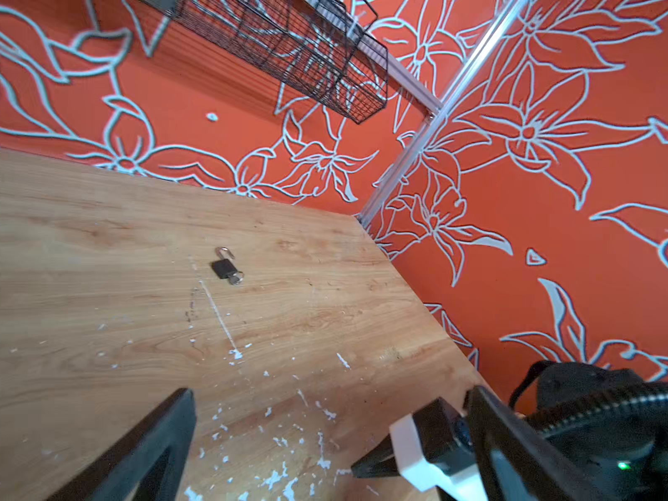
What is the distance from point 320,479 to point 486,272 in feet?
2.014

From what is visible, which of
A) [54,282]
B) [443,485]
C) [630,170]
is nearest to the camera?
[443,485]

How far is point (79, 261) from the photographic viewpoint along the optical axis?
0.338 m

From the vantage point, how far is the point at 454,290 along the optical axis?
31.32 inches

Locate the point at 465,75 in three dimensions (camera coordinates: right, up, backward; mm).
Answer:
(361, 451, -765)

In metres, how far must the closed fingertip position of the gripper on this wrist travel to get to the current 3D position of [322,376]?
0.346

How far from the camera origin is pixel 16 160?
384mm

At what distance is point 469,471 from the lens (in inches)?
7.18

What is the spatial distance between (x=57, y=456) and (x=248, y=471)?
15.8cm

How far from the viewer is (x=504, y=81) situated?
71.3cm

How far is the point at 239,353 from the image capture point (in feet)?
1.219

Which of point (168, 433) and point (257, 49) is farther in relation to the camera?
point (257, 49)

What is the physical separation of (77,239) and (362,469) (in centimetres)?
42.2

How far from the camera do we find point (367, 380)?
1.518 ft

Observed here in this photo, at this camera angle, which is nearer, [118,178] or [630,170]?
[118,178]

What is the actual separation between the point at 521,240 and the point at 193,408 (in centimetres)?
77.5

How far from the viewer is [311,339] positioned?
45.7 centimetres

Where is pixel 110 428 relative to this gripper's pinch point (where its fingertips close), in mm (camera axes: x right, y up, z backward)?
(-198, -101, -157)

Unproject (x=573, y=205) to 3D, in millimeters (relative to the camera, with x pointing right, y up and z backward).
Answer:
(521, 92, -617)

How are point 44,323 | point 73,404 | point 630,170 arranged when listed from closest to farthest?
point 73,404, point 44,323, point 630,170

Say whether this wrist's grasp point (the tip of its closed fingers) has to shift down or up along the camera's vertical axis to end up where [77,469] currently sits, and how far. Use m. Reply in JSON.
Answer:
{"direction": "down", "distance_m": 0.115}

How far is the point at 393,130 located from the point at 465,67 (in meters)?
0.242

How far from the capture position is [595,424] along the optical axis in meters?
0.177

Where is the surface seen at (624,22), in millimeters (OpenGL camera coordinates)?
(591, 434, -565)

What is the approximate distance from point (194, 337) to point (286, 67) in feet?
1.525

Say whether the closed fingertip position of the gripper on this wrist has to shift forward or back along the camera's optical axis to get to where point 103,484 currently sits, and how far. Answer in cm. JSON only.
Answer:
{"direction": "back", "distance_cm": 3.5}

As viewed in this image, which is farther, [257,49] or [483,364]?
[483,364]
